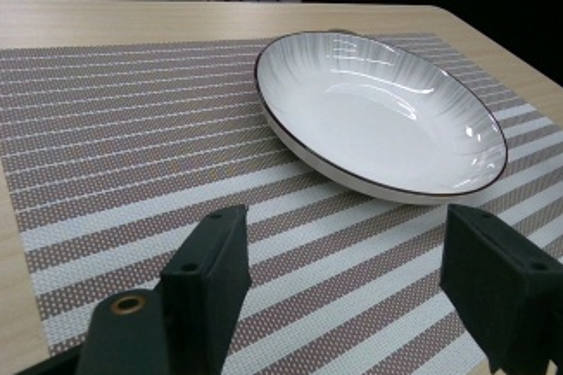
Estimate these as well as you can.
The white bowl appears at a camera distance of 29.3 cm.
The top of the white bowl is 3.3 cm above the table.
